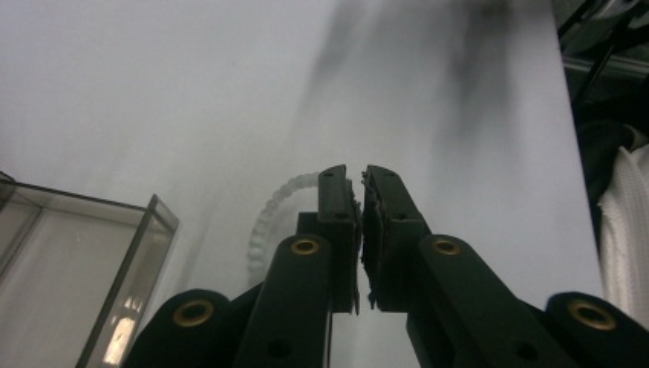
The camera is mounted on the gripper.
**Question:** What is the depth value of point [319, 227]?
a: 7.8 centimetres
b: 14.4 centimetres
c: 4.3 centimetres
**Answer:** a

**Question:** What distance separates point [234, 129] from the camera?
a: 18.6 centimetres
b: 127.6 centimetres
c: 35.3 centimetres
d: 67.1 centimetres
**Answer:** a

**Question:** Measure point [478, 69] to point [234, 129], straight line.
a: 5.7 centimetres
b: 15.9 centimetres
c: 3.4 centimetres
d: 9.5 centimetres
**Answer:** b

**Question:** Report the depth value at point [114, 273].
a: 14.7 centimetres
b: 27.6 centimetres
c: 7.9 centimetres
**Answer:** a

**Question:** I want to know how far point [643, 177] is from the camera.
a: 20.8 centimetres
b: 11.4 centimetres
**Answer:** a

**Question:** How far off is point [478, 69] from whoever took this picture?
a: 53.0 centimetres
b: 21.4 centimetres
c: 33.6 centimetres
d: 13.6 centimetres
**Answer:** b

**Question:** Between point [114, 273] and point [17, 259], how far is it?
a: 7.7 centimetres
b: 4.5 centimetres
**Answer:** b

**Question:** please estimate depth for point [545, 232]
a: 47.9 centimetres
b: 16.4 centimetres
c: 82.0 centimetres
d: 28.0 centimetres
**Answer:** b

